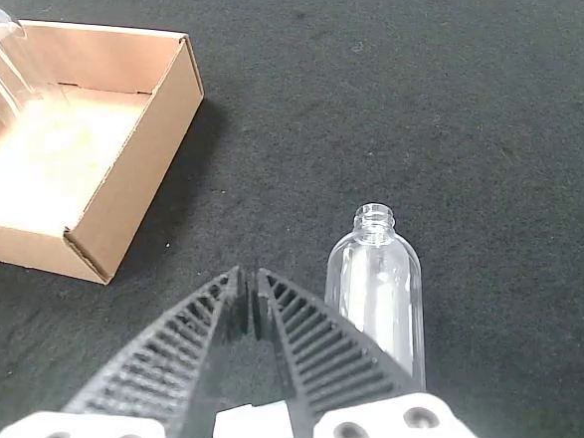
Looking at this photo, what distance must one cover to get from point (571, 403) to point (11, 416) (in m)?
0.250

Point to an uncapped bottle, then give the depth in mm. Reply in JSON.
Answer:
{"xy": [376, 289], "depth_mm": 185}

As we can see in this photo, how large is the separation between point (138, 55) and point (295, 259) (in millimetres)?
169

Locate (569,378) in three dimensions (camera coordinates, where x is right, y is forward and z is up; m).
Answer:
(0.119, 0.198, -0.068)

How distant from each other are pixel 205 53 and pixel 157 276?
0.186 meters

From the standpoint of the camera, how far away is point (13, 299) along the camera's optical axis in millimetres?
244

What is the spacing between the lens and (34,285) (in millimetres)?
248

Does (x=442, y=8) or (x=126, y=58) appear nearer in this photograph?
(x=126, y=58)

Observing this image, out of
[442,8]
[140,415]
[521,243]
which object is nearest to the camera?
[140,415]

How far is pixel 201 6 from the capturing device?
374 mm

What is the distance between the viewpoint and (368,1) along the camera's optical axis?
1.164 ft

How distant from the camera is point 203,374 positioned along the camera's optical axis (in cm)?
9.5

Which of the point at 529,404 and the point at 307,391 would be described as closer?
the point at 307,391

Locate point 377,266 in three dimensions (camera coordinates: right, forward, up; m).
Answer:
(0.036, 0.191, -0.020)

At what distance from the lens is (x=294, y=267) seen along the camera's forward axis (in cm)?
24.2

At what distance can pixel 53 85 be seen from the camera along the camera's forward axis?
1.009 ft

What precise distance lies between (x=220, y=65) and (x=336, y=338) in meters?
0.278

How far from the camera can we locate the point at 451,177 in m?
0.260
